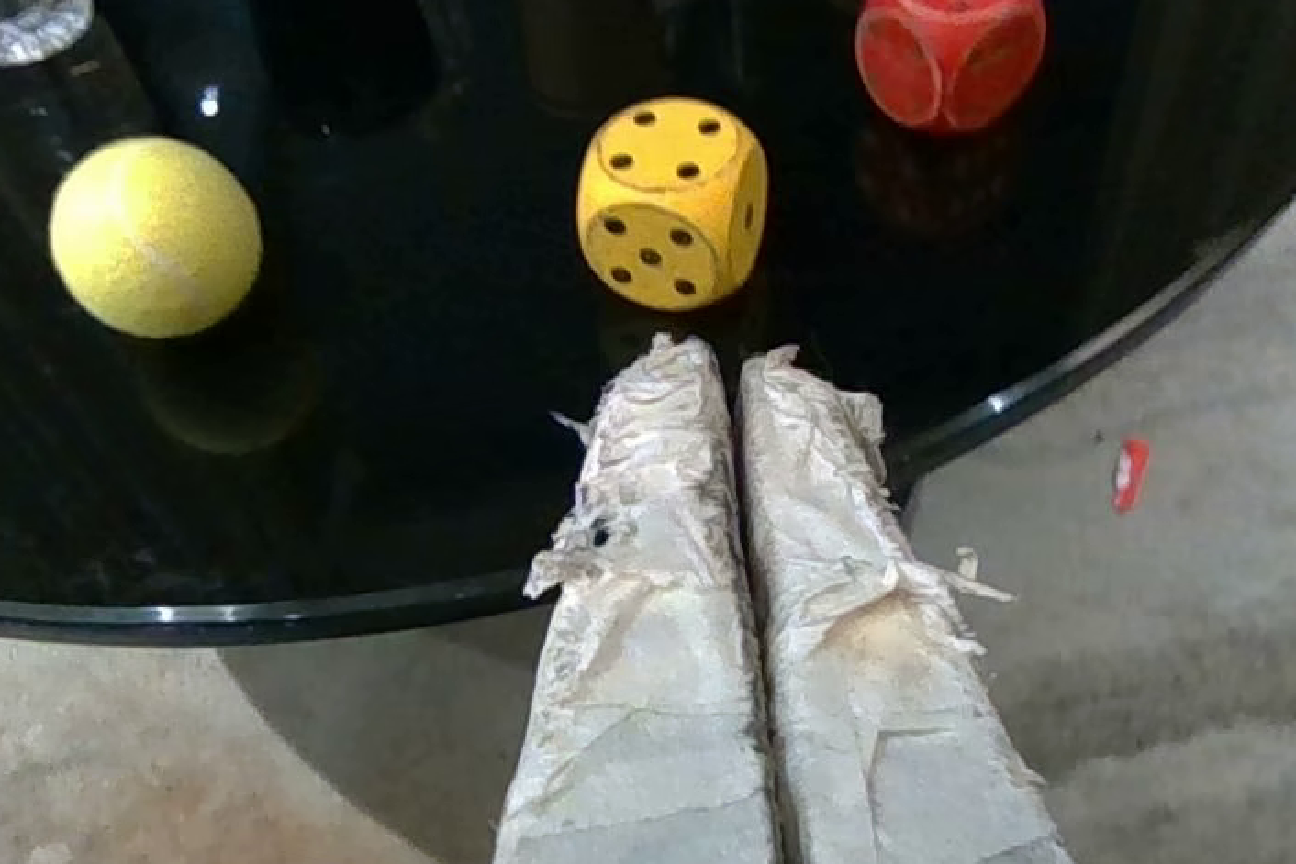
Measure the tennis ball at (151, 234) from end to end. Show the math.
Physical size ≈ 6.5 cm
Endpoints: (78, 161), (232, 316)
Size in the image = √((232 - 78)² + (316 - 161)²) = 218 px
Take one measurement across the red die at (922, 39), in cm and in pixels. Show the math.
Physical size ≈ 6.5 cm
Endpoints: (854, 39), (1047, 39)
Size in the image = 1047 - 854 = 193 px
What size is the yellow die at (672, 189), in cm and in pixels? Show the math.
Physical size ≈ 6.7 cm
Endpoints: (659, 311), (683, 98)
Size in the image = √((683 - 659)² + (311 - 98)²) = 214 px
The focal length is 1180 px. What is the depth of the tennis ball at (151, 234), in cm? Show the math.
Depth = focal length · physical size / size in the image = 1180 · 6.5 / 218 = 35.2 cm
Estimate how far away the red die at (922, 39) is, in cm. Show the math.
Depth = focal length · physical size / size in the image = 1180 · 6.5 / 193 = 39.7 cm
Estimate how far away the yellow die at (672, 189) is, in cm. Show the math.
Depth = focal length · physical size / size in the image = 1180 · 6.7 / 214 = 36.9 cm
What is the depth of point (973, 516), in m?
0.81
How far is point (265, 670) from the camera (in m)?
0.84
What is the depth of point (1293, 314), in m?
0.87
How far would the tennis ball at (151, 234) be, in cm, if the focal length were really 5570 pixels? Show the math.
Depth = focal length · physical size / size in the image = 5570 · 6.5 / 218 = 166.1 cm
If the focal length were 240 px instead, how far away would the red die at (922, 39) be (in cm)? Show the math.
Depth = focal length · physical size / size in the image = 240 · 6.5 / 193 = 8.1 cm
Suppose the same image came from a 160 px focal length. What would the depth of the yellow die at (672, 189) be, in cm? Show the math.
Depth = focal length · physical size / size in the image = 160 · 6.7 / 214 = 5.0 cm
